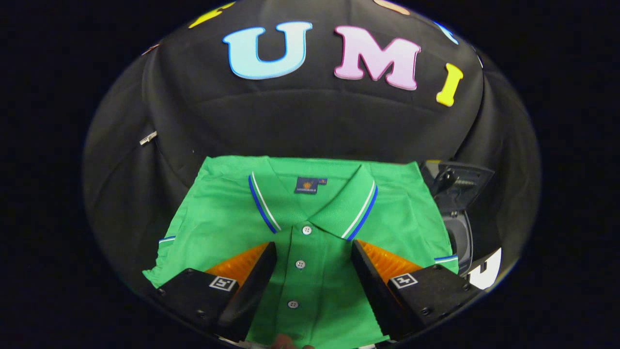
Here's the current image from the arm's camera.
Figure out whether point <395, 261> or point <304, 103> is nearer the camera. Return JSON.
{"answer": "point <395, 261>"}
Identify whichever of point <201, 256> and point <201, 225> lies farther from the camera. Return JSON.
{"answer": "point <201, 225>"}
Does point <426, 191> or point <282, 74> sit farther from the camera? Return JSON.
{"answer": "point <282, 74>"}
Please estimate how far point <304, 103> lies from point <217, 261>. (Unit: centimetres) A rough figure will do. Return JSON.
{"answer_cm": 61}
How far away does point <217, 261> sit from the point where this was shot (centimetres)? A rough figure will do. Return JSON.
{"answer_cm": 13}
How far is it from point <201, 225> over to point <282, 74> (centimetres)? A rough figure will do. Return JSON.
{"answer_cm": 58}
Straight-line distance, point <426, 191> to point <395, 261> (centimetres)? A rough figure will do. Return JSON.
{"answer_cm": 17}
